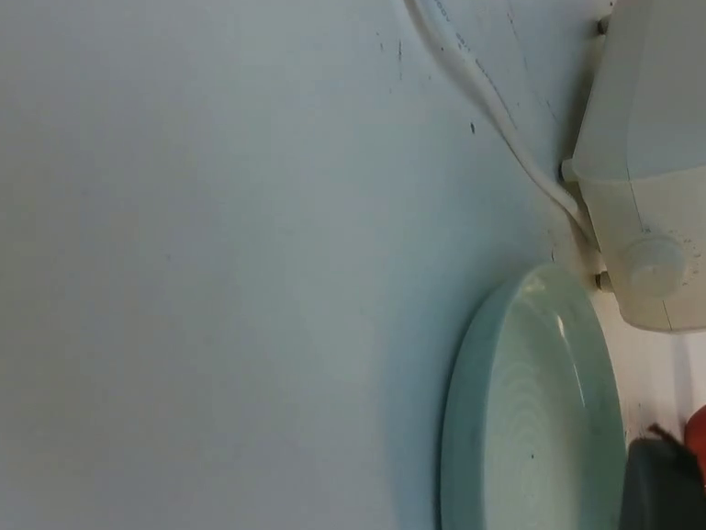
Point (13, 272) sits 150 mm from the camera.
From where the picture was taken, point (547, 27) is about 440 mm away.
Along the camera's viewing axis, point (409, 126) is 289 mm out.
